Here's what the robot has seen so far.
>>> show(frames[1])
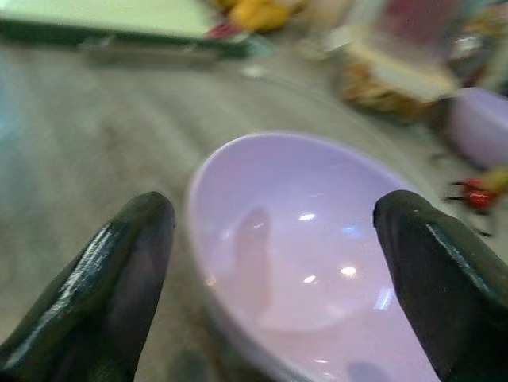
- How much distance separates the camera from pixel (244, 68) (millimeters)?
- About 384 millimeters
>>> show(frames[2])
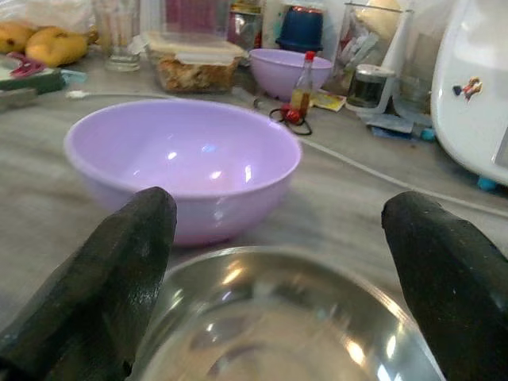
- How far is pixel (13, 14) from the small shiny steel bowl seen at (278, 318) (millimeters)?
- About 588 millimeters
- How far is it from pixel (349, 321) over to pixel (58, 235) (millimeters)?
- About 186 millimeters
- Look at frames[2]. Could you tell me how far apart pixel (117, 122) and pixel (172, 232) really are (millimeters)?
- About 168 millimeters
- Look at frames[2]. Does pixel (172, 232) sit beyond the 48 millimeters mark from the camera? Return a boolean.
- True
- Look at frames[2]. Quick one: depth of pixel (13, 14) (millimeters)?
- About 487 millimeters
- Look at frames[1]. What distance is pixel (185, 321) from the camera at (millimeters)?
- About 154 millimeters
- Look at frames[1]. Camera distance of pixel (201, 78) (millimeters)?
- About 336 millimeters
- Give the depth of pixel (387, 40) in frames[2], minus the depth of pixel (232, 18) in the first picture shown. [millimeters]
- 96 millimeters
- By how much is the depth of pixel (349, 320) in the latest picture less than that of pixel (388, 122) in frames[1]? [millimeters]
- 240 millimeters
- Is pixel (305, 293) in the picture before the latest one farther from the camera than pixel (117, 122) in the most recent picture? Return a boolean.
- False
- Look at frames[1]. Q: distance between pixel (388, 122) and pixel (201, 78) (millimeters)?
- About 230 millimeters
